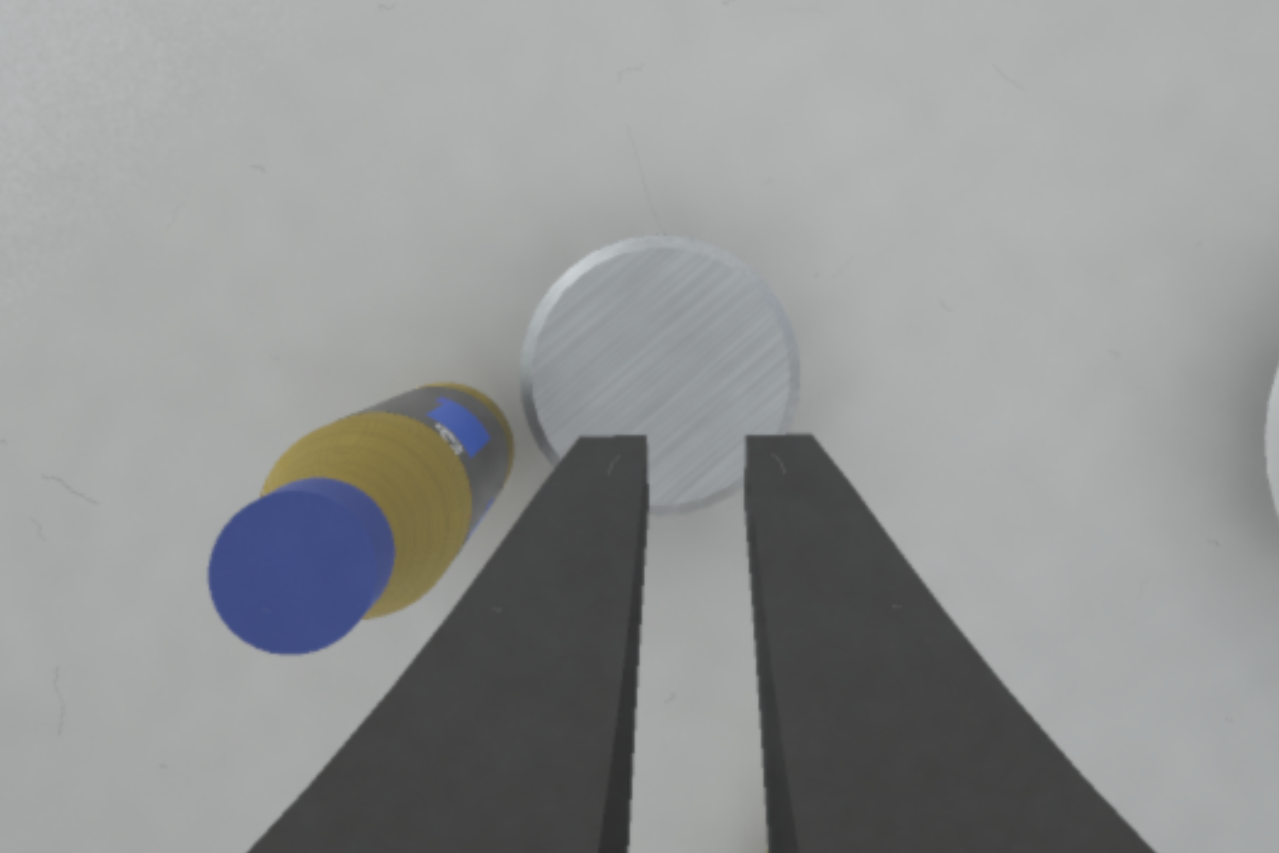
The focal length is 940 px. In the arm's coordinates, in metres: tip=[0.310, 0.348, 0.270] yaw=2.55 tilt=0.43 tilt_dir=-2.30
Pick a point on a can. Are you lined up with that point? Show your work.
Can: at (662, 363)
Going straight down, the gripper lands at: (657, 362)
Offset right in the picture ≈ 0.002 m
Offset up in the picture ≈ 0.000 m
Picture right, in the arm's axes = (cos(yaw), sin(yaw)) = (cos(2.55), sin(2.55)) = (-0.830, 0.558)
Picture up, in the arm's axes = (-sin(yaw), cos(yaw)) = (-0.558, -0.830)
Move = offset right × picture right + offset up × picture up = 0.002 × (-0.830, 0.558) + 0.000 × (-0.558, -0.830) = (-0.002, 0.001) m
New position = tip + move = (0.310, 0.348) + (-0.002, 0.001) = (0.308, 0.349) m
Length of the move = √((-0.002)² + 0.001²) = 0.002 m
Lined up (within 0.02 m)? 0.002 < 0.02, so yes
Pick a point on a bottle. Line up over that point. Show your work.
Bottle: at (361, 518)
Going straight down, the gripper lands at: (657, 362)
Offset right in the picture ≈ -0.057 m
Offset up in the picture ≈ -0.020 m
Picture right, in the arm's axes = (cos(yaw), sin(yaw)) = (cos(2.55), sin(2.55)) = (-0.830, 0.558)
Picture up, in the arm's axes = (-sin(yaw), cos(yaw)) = (-0.558, -0.830)
Move = offset right × picture right + offset up × picture up = -0.057 × (-0.830, 0.558) + (-0.020) × (-0.558, -0.830) = (0.058, -0.015) m
New position = tip + move = (0.310, 0.348) + (0.058, -0.015) = (0.368, 0.333) m
Length of the move = √(0.058² + (-0.015)²) = 0.060 m
Already lined up (within 0.02 m)? 0.060 ≥ 0.02, so no
